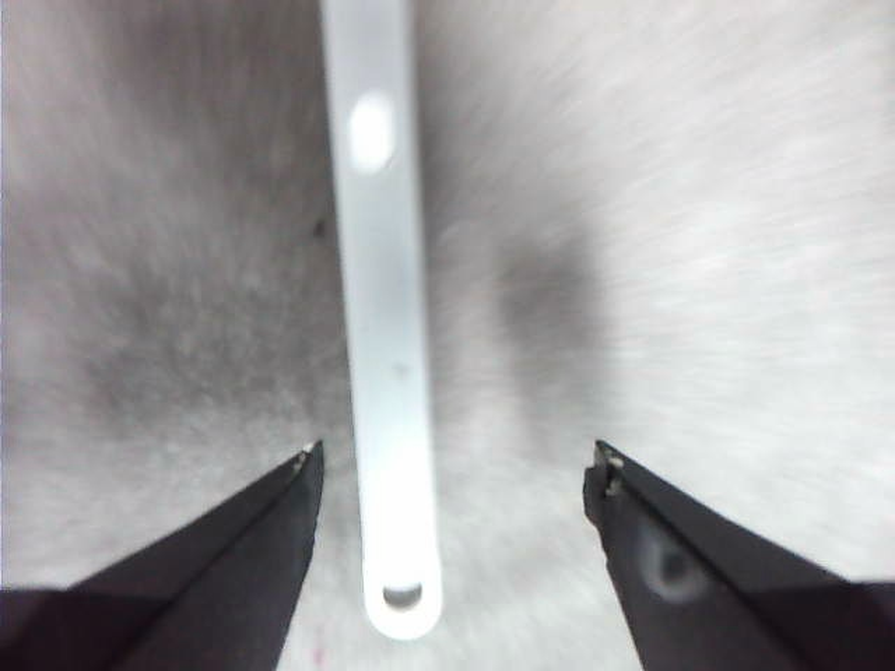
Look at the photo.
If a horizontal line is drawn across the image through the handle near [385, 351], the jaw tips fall below it.
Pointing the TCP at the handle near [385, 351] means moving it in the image up.
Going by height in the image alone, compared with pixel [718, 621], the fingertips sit higher.
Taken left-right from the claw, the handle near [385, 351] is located 0.017 m left.
